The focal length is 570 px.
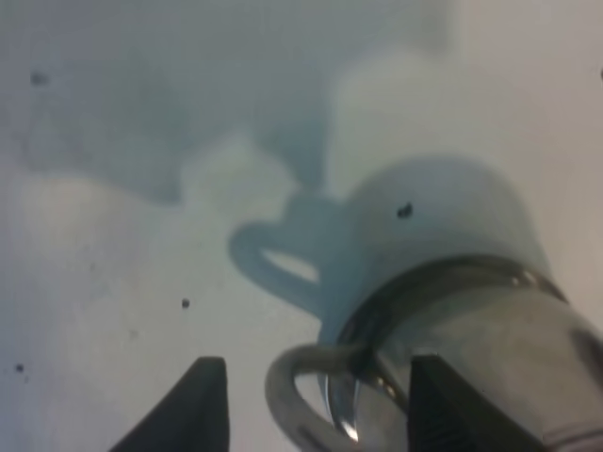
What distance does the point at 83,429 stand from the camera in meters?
0.21

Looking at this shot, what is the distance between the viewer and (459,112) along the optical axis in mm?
185

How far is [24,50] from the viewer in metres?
0.16

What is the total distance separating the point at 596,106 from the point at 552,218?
4.0cm

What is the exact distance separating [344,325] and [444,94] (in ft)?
0.28

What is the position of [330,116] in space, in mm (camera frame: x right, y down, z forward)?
(9, -34, 181)

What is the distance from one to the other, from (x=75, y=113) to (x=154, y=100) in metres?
0.02

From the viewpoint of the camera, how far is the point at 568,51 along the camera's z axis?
182mm

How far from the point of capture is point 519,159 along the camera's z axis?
0.19 meters

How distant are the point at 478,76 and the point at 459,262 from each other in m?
0.06

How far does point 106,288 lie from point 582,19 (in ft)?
0.57

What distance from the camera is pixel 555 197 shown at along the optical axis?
0.20 metres

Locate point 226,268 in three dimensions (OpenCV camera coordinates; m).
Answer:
(-0.025, 0.015, 0.193)

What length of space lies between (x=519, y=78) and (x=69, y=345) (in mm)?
172

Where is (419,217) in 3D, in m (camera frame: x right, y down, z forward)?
(0.040, -0.002, 0.195)

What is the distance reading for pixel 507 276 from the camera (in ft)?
0.65

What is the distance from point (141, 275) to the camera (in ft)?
0.62

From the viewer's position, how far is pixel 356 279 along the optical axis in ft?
0.66
